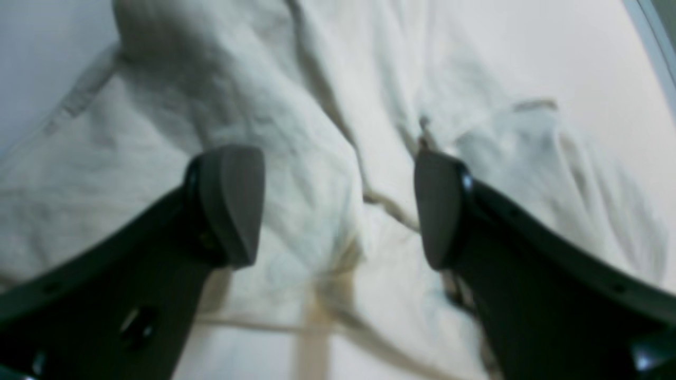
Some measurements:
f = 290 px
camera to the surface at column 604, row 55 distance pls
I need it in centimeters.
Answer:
That's 29.8 centimeters.
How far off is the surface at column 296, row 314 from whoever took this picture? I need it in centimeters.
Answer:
Around 16.5 centimeters.
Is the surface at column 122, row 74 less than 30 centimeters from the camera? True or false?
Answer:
true
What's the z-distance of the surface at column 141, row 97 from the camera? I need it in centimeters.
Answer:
Roughly 14.5 centimeters.
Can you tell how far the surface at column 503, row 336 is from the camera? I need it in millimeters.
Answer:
I'd say 68 millimeters.
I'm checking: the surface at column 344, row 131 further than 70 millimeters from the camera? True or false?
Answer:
true
